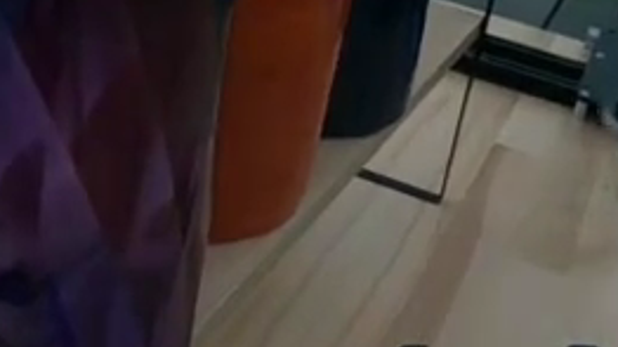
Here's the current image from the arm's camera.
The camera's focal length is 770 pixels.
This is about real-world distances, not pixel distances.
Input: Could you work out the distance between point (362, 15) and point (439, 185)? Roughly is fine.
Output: 31 centimeters.
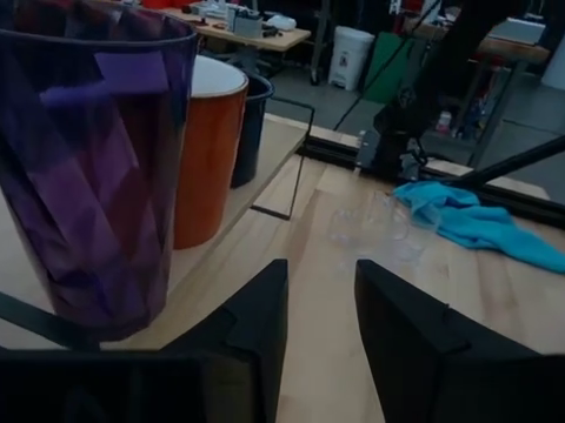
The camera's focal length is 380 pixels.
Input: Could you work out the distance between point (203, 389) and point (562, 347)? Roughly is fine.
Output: 59 centimeters.
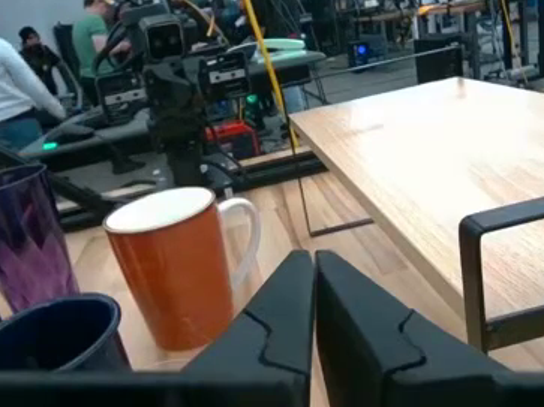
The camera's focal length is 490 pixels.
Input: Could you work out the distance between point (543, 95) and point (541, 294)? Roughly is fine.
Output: 30 centimeters.
